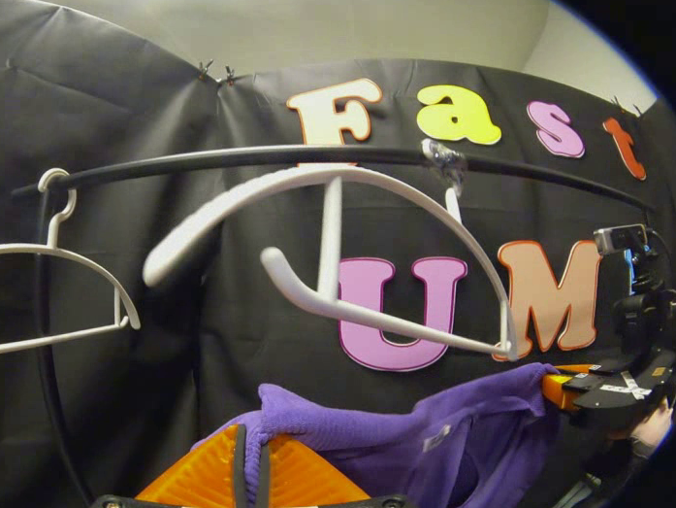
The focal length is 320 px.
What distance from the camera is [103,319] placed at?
41.5 centimetres

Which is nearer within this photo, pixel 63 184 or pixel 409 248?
pixel 63 184

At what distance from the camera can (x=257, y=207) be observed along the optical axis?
2.459 ft

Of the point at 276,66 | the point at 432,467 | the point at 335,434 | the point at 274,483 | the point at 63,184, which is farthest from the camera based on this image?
the point at 276,66

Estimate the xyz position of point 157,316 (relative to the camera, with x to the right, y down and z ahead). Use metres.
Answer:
(-0.371, 0.145, 0.553)

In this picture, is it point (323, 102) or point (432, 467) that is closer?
point (432, 467)

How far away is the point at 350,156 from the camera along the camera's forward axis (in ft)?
0.790

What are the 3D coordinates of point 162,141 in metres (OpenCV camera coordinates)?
(-0.393, -0.320, 0.611)

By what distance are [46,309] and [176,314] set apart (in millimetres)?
453

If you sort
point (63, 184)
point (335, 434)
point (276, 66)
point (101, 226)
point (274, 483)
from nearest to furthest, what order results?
1. point (274, 483)
2. point (335, 434)
3. point (63, 184)
4. point (101, 226)
5. point (276, 66)

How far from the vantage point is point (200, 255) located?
692 mm

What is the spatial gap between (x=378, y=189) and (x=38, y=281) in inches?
26.78

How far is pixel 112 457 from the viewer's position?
381mm

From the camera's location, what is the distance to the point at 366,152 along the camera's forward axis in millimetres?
241

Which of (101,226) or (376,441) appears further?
(101,226)

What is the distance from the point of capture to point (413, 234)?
693 mm

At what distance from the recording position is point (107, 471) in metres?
0.357

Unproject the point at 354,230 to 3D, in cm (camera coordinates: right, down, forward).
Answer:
(3.9, -6.1, 71.8)

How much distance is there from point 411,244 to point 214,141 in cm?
64.5

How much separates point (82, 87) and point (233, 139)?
0.491 metres

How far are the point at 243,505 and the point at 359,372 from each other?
61.9cm

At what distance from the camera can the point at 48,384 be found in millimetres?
162

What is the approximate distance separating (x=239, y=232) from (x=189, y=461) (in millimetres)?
711
